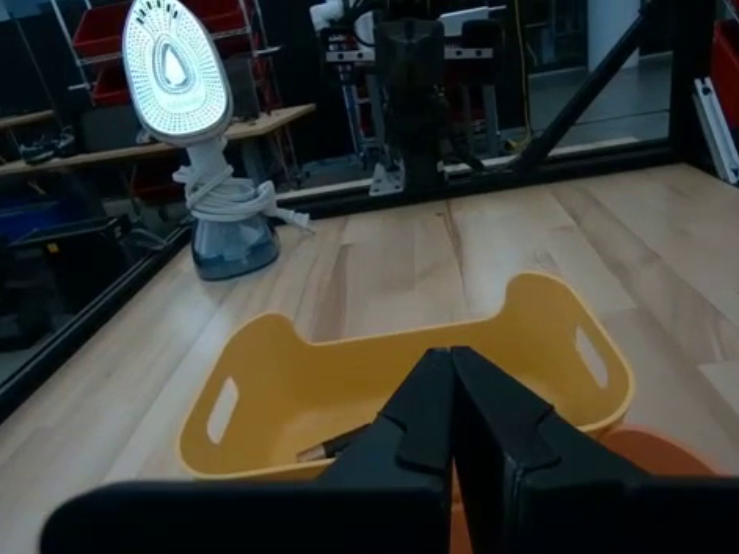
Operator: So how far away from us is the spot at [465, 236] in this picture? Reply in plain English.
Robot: The distance from the camera to the spot at [465, 236] is 59.2 cm.
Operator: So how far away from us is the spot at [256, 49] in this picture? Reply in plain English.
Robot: The distance from the camera to the spot at [256, 49] is 340.3 cm.
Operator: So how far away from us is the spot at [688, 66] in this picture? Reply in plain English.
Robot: The distance from the camera to the spot at [688, 66] is 63.3 cm.
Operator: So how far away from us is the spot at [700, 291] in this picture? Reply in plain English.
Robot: The distance from the camera to the spot at [700, 291] is 39.3 cm.
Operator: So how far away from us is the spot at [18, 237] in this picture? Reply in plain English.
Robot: The distance from the camera to the spot at [18, 237] is 259.3 cm.
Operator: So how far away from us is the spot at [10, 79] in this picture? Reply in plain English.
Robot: The distance from the camera to the spot at [10, 79] is 375.6 cm.
